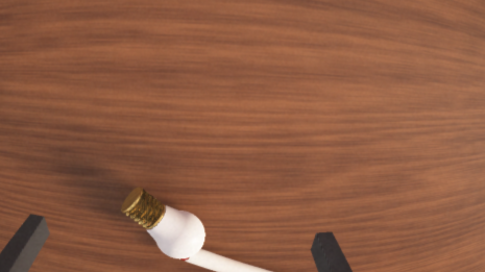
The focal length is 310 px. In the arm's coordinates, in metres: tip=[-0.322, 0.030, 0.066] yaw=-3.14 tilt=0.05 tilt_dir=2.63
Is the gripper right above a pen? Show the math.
Pen: at (243, 271)
Spot straight below the gripper: (178, 197)
Gap right in the picture ≈ 0.034 m
Gap up in the picture ≈ -0.046 m
Picture right, in the arm's axes = (cos(yaw), sin(yaw)) = (cos(-3.14), sin(-3.14)) = (-1.000, -0.002)
Picture up, in the arm's axes = (-sin(yaw), cos(yaw)) = (0.002, -1.000)
Move = gap right × picture right + gap up × picture up = 0.034 × (-1.000, -0.002) + (-0.046) × (0.002, -1.000) = (-0.034, 0.046) m
Goal = tip + move = (-0.322, 0.030) + (-0.034, 0.046) = (-0.356, 0.076) m
Distance to move = √((-0.034)² + 0.046²) = 0.057 m
Lined up (within 0.02 m)? 0.057 ≥ 0.02, so no
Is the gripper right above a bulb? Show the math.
Bulb: at (166, 224)
Spot straight below the gripper: (178, 197)
Gap right in the picture ≈ -0.004 m
Gap up in the picture ≈ -0.001 m
Picture right, in the arm's axes = (cos(yaw), sin(yaw)) = (cos(-3.14), sin(-3.14)) = (-1.000, -0.002)
Picture up, in the arm's axes = (-sin(yaw), cos(yaw)) = (0.002, -1.000)
Move = gap right × picture right + gap up × picture up = -0.004 × (-1.000, -0.002) + (-0.001) × (0.002, -1.000) = (0.004, 0.001) m
Goal = tip + move = (-0.322, 0.030) + (0.004, 0.001) = (-0.318, 0.031) m
Distance to move = √(0.004² + 0.001²) = 0.004 m
Lined up (within 0.02 m)? 0.004 < 0.02, so yes
